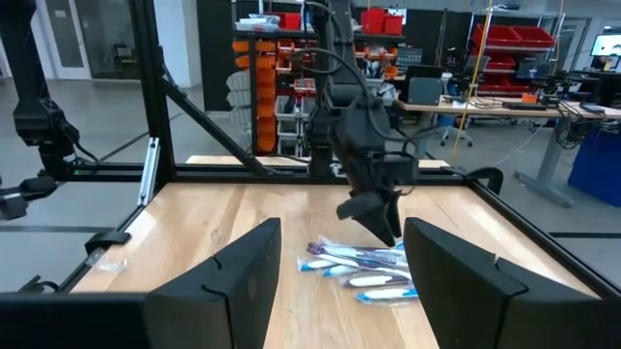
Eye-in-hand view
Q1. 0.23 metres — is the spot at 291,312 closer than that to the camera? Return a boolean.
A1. false

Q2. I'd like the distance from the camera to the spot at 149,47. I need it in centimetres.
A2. around 61 centimetres

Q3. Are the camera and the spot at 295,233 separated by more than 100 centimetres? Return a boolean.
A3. false

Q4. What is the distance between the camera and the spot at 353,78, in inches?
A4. around 20 inches

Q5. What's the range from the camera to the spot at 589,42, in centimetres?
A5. around 447 centimetres

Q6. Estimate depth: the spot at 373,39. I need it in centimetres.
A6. around 214 centimetres

